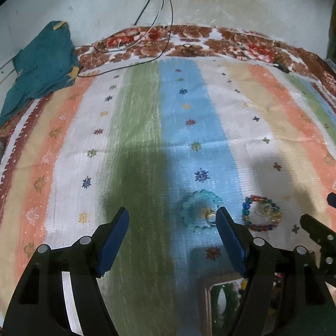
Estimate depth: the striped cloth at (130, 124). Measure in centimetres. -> About 30.2 centimetres.
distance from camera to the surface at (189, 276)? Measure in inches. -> 6.5 inches.
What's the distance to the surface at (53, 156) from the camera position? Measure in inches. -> Looks like 10.7 inches.
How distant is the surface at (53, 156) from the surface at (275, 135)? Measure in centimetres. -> I get 46.5 centimetres.
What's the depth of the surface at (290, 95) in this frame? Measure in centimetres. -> 35.7 centimetres, roughly.
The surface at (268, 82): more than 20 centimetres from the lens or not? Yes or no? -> yes
